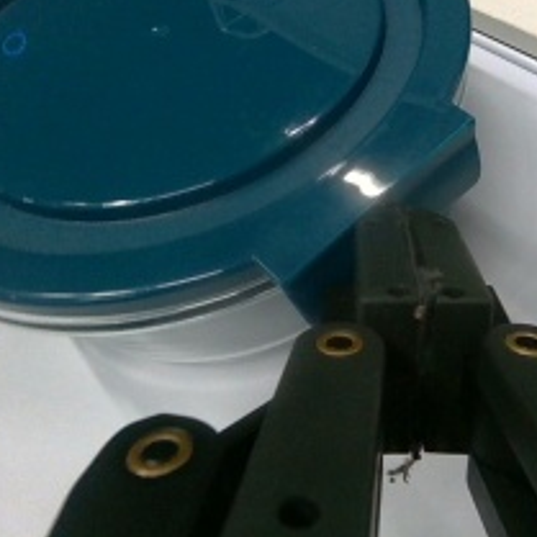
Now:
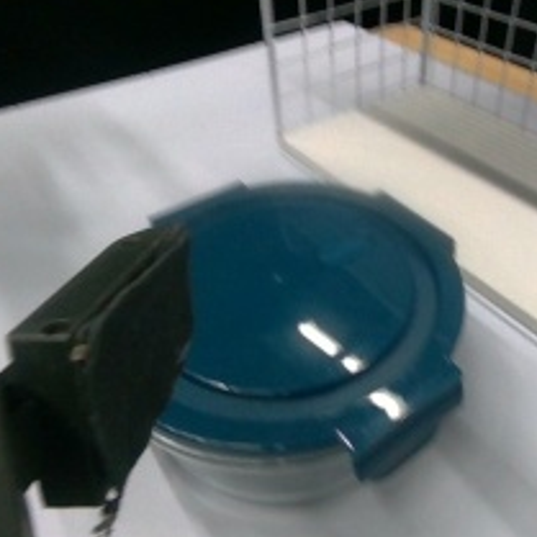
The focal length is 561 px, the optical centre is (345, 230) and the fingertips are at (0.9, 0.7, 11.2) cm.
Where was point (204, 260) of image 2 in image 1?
[43, 24]
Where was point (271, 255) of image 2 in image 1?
[148, 1]
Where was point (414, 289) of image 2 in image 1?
[385, 6]
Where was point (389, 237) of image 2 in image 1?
out of view
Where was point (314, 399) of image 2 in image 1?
[224, 200]
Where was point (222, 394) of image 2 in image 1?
[69, 219]
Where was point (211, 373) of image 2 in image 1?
[50, 191]
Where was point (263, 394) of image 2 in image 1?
[135, 206]
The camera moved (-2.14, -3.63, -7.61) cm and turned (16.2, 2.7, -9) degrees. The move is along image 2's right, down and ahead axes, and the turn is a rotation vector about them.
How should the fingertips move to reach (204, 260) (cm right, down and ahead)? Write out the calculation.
Match in image 1: (43, 24)
Lens distortion: small
With the camera's turn undone = (43, 24) rotated by (-16.2, -2.7, 9) degrees = (54, 144)
Shift in x = 54 - 204 = -150 px
Pixels from centre = 54 - 345 = -291 px
Depth = (focal length × move right - pixels from centre × move ahead) / shift = (561 × (-2.14) - (-291) × (-7.61)) / (-150) = (-1200.54 - 2214.51) / (-150) = -3415.05 / (-150) = 22.8 cm
Right of the camera = (x - centre x) × depth / focal length = (204 - 345) × 22.8 / 561 = -5.7 cm
Down from the camera = (y - centre y) × depth / focal length = (260 - 230) × 22.8 / 561 = 1.2 cm
Offset = (right, down, depth) - fingertips = (-5.7, 1.2, 22.8) - (0.9, 0.7, 11.2) = (-6.6, 0.5, 11.6) cm
Is that point where the fingertips would close? no
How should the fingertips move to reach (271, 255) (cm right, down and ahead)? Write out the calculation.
Match in image 1: (148, 1)
Lens distortion: small
With the camera's turn undone = (148, 1) rotated by (-16.2, -2.7, 9) degrees = (158, 141)
Shift in y = 141 - 255 = -114 px
Pixels from centre = 141 - 230 = -89 px
Depth = (focal length × move down - pixels from centre × move ahead) / shift = (561 × (-3.63) - (-89) × (-7.61)) / (-114) = (-2036.43 - 677.29) / (-114) = -2713.72 / (-114) = 23.8 cm
Right of the camera = (x - centre x) × depth / focal length = (271 - 345) × 23.8 / 561 = -3.1 cm
Down from the camera = (y - centre y) × depth / focal length = (255 - 230) × 23.8 / 561 = 1.1 cm
Offset = (right, down, depth) - fingertips = (-3.1, 1.1, 23.8) - (0.9, 0.7, 11.2) = (-4.0, 0.4, 12.6) cm
Is that point where the fingertips would close? no
